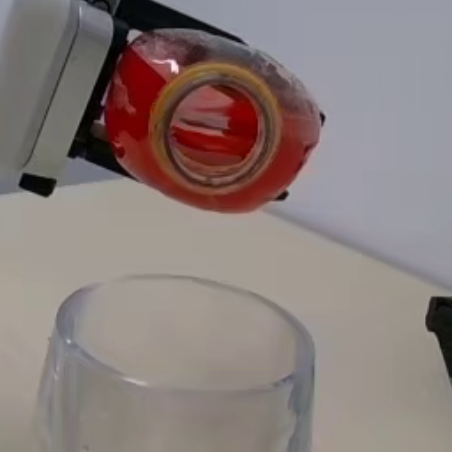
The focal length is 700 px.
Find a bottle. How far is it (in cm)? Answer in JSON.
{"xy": [212, 122], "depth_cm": 17.7}
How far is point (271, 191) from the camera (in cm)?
18.9
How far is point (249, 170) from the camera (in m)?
0.182
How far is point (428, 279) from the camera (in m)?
0.666
